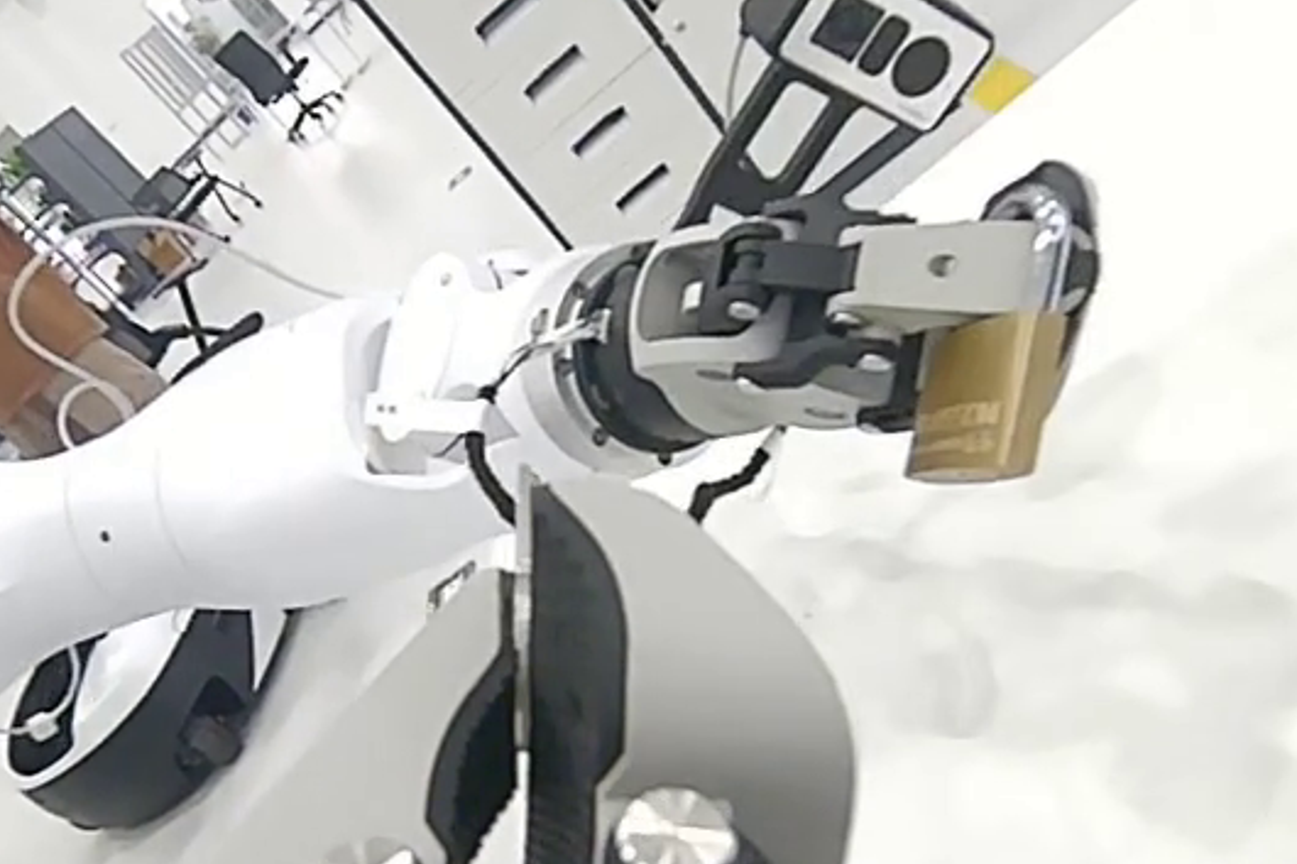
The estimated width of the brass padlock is 3 centimeters.
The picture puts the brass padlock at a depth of 25 centimeters.
